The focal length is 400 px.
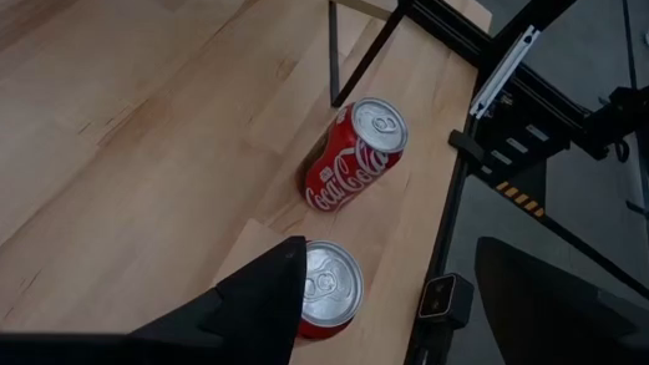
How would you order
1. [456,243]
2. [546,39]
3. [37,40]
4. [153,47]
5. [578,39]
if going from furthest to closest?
[578,39]
[546,39]
[456,243]
[153,47]
[37,40]

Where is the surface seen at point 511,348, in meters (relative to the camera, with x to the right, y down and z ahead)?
(0.040, 0.036, 0.083)

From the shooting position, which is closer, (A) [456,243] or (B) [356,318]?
(B) [356,318]

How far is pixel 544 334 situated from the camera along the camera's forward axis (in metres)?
0.070

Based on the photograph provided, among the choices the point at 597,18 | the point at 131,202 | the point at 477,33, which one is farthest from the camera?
the point at 597,18

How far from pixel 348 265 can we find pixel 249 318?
0.203m

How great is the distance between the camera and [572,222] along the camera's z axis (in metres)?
2.003

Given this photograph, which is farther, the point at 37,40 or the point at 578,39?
the point at 578,39

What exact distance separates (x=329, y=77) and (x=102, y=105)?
0.251m

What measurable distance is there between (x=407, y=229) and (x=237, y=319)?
0.406 m

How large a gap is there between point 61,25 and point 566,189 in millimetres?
2328

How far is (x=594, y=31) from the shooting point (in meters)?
3.151

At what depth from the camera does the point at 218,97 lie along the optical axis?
1.408ft

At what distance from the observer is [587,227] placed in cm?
203.7

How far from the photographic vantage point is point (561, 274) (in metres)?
0.076

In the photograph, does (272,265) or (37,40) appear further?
(37,40)

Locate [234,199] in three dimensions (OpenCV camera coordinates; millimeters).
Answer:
(-83, 16, 387)

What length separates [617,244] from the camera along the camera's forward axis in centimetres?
208.2

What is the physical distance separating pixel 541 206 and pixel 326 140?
1.896 meters

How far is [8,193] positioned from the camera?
0.318 m

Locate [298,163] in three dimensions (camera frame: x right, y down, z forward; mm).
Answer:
(-27, -20, 434)

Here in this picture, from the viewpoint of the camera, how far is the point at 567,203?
2059 millimetres
